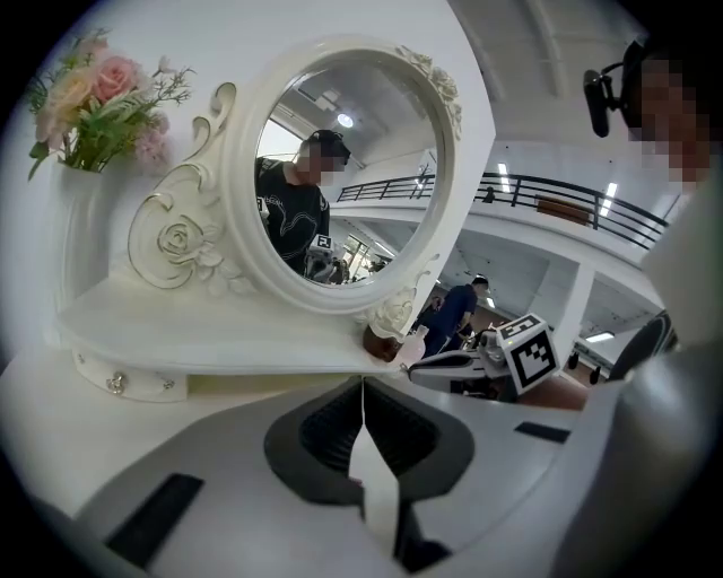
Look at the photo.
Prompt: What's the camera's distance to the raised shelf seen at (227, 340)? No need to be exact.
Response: 20 centimetres.

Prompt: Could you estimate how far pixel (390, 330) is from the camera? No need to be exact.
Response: 44 centimetres.

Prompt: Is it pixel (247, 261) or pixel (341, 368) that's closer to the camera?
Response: Pixel (247, 261).

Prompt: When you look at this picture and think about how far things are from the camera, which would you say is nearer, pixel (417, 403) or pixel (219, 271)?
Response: Pixel (417, 403).

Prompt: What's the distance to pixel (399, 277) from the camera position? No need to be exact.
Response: 44 centimetres.

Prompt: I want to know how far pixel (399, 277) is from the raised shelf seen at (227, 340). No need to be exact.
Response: 39 centimetres.

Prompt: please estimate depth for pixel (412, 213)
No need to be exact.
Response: 358 centimetres.

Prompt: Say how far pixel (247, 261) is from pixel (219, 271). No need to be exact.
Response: 5 centimetres.

